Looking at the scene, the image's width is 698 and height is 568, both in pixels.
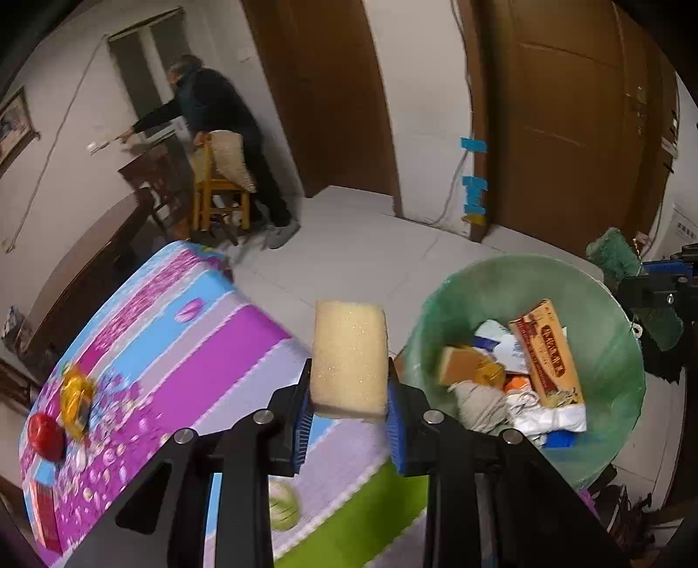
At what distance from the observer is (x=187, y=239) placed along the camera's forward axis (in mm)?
1087

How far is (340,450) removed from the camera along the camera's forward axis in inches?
6.31

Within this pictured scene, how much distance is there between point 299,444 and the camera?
0.070 metres

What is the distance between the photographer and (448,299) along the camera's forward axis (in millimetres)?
243

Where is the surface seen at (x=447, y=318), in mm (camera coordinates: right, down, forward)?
(97, 21, 252)

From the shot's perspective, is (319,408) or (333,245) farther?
(333,245)

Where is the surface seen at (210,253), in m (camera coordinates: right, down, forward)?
(-0.284, -0.090, 0.492)

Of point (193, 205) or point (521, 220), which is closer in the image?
point (521, 220)

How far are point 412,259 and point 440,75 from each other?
86.2 centimetres

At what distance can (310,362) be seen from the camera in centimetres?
10.3

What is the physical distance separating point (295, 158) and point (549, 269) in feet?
6.059

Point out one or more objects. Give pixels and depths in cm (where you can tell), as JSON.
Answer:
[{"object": "gold wrapper", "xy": [76, 400]}, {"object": "yellow chair", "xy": [220, 197]}, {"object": "person", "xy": [217, 100], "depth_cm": 103.1}, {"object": "red-and-tan carton", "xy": [548, 350], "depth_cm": 21.6}, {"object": "yellow sponge", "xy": [350, 356], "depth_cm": 10.0}, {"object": "green-lined trash bin", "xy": [611, 350]}]

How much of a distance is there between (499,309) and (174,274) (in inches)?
18.05

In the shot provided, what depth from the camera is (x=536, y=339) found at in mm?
221

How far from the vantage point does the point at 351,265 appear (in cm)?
131.2

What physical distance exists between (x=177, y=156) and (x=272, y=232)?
111.3 cm

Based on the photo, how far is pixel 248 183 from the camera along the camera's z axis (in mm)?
1276

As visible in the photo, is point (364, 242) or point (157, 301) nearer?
point (157, 301)
